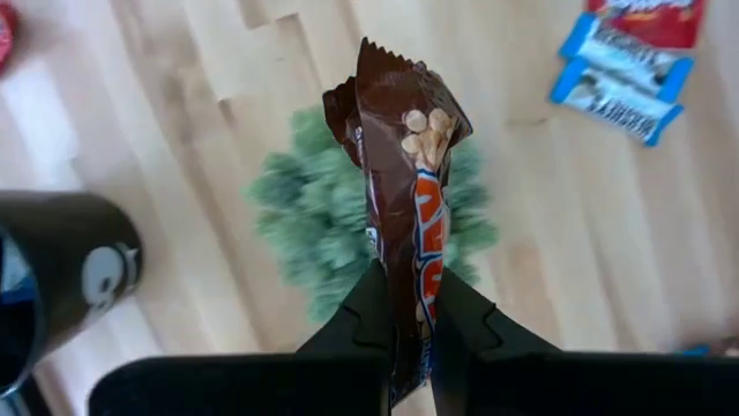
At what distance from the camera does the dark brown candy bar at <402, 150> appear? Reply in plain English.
In camera coordinates, the dark brown candy bar at <402, 150> has a depth of 3.1 in.
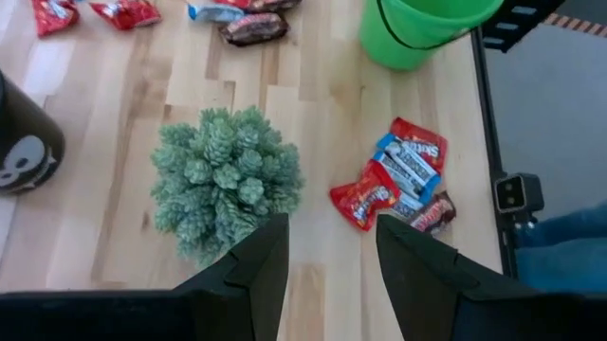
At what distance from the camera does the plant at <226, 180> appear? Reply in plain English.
In camera coordinates, the plant at <226, 180> has a depth of 9.7 in.
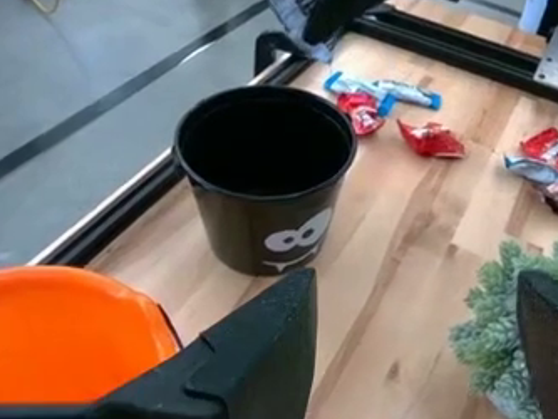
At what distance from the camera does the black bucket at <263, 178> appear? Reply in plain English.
In camera coordinates, the black bucket at <263, 178> has a depth of 21.7 in.
